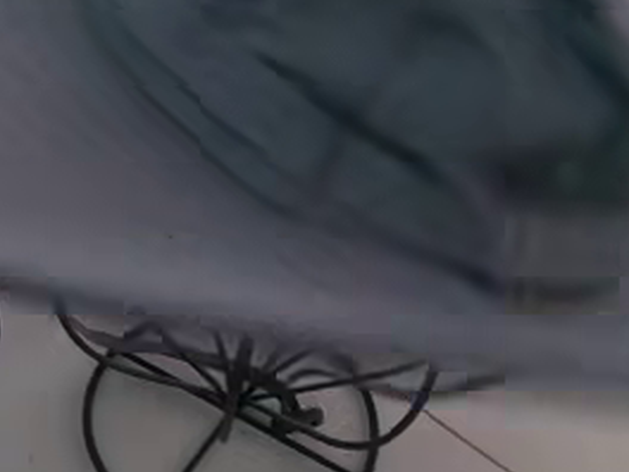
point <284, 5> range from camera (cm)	21.4
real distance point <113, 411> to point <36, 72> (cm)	19.3
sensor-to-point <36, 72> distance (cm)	22.1
